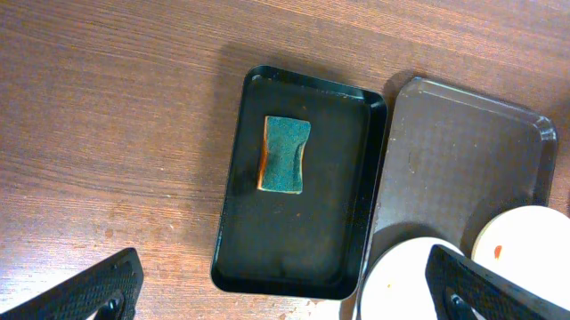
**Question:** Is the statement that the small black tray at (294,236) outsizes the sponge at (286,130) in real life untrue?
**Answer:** no

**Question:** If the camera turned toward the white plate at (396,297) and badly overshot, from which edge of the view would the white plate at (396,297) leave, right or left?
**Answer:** left

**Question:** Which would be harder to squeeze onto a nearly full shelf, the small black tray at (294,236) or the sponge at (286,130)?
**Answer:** the small black tray

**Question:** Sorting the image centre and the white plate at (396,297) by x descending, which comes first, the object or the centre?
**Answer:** the object

